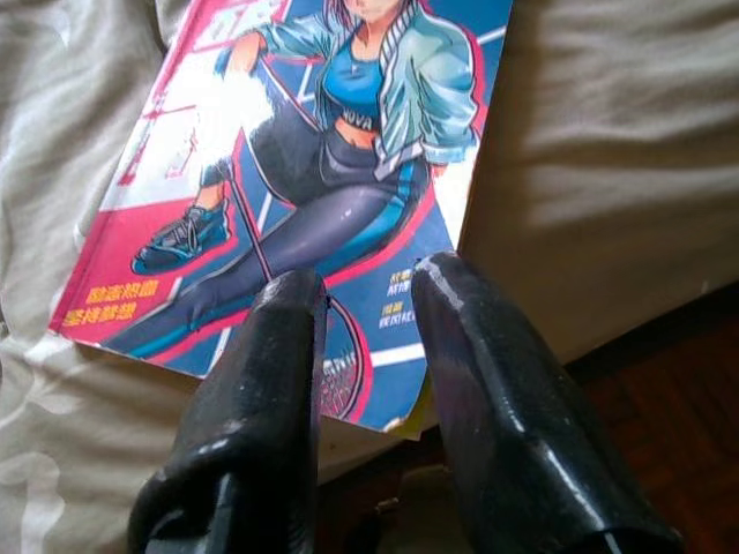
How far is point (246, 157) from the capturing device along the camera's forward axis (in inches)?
7.24

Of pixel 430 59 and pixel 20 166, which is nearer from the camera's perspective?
pixel 430 59

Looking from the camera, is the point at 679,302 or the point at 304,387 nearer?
the point at 304,387

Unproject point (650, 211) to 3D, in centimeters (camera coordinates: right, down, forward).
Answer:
(9.6, -2.1, 15.4)

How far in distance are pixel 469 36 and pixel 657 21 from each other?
6.2 cm

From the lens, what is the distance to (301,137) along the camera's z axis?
0.592 feet

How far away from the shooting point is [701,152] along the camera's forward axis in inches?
5.91

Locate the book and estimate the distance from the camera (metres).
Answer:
(313,172), 0.174 metres

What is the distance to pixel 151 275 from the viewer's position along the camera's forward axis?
0.18 meters

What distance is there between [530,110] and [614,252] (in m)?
0.06

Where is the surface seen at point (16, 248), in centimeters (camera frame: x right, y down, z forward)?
(-14.8, -1.1, 19.7)

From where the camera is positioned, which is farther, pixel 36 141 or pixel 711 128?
pixel 36 141

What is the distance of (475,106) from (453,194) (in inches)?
1.34

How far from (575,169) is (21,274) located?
0.720 feet

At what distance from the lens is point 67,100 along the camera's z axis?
0.696 ft

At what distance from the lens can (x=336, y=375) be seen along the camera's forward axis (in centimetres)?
14.4

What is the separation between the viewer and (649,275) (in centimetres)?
16.3

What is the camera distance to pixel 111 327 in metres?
0.17
